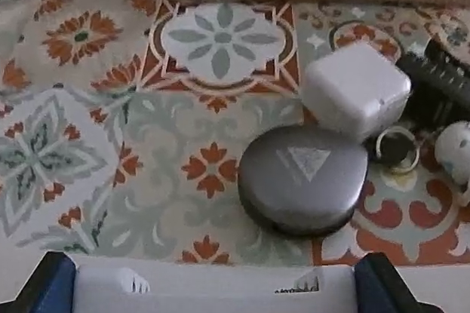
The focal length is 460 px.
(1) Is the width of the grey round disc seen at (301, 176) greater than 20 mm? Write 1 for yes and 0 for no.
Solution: 1
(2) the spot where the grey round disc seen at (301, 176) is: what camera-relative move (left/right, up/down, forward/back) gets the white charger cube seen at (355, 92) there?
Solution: Left by 33 mm, down by 38 mm, back by 30 mm
